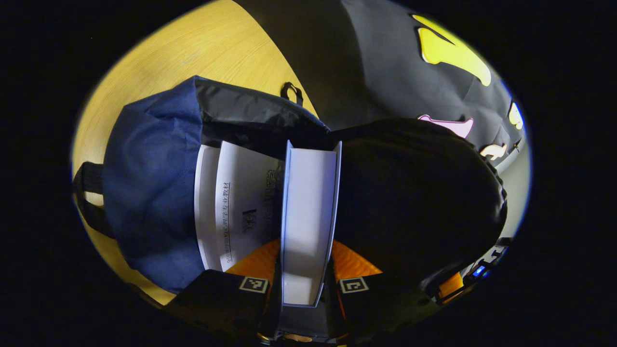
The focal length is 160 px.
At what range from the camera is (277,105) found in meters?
0.147

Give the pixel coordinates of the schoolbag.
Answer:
(154, 182)

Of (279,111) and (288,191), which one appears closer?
(288,191)

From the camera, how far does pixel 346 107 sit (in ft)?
1.389

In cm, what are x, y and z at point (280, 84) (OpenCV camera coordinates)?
(-5.9, -22.5, 27.3)

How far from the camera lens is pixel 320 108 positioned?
462mm

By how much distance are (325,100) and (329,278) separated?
1.583 ft

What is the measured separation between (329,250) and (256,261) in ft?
0.187

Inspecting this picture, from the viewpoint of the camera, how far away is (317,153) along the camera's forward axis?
10.5 cm

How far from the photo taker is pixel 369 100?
0.362m

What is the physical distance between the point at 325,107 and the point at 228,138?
1.314 feet

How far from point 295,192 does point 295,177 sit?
12 mm

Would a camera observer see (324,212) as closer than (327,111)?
Yes

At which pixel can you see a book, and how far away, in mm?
(308, 211), 106 mm

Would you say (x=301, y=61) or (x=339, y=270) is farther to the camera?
(x=301, y=61)

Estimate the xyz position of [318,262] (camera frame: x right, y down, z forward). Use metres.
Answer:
(0.009, 0.081, 0.105)

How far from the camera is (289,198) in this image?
0.105 meters

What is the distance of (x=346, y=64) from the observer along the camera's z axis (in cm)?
26.0

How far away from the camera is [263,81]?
0.221 metres
